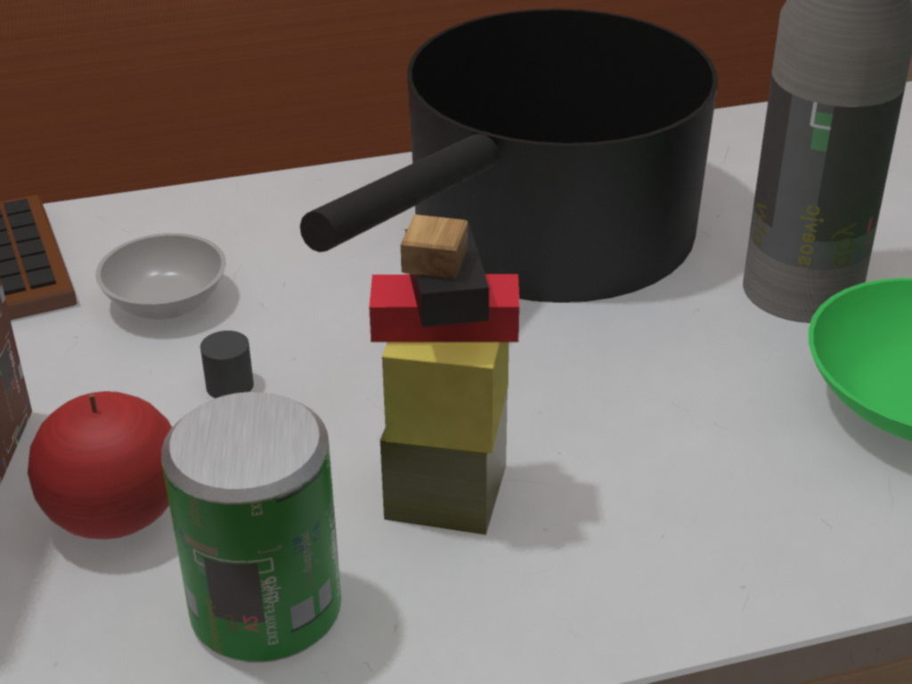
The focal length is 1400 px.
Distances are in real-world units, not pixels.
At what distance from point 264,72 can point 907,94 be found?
53.6cm

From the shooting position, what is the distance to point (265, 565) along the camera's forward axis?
2.022 ft

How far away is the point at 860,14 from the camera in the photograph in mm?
759

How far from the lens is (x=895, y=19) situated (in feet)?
2.507

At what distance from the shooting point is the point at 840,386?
2.501 feet

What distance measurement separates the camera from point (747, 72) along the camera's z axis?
1.338 metres

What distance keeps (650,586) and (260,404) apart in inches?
8.50

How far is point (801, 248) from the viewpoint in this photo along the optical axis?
844mm

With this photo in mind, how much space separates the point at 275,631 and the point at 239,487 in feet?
0.285

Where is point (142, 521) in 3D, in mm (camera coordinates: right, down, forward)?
(-158, 90, 702)

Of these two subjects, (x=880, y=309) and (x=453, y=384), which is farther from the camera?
(x=880, y=309)

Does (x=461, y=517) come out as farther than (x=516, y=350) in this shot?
No

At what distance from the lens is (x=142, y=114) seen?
119.4 cm

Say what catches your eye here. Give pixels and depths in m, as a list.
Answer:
- can (254,525): 0.601 m
- cube (444,393): 0.675 m

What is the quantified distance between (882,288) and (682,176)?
5.46 inches

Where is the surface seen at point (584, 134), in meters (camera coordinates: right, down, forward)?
(0.095, -0.154, 1.031)

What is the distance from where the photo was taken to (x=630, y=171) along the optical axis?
0.842m

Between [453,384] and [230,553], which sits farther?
[453,384]
